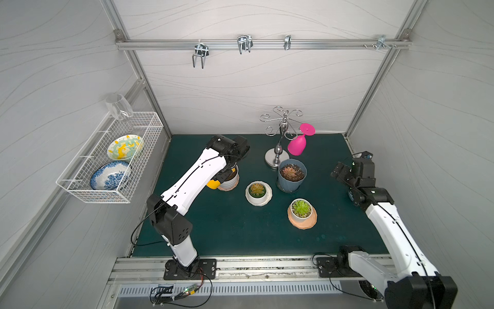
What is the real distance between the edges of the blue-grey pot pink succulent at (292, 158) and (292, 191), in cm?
16.9
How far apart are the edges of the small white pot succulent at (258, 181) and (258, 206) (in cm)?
12.1
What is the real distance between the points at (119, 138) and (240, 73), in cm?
61.7
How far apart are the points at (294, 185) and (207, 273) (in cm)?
52.4
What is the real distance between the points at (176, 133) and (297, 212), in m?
0.912
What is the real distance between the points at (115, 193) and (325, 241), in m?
0.818
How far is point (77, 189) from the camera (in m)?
0.569
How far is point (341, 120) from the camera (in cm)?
120.4
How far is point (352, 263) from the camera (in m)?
0.630
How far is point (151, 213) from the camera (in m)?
0.460
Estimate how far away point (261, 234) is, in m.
0.840
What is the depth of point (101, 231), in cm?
70.0
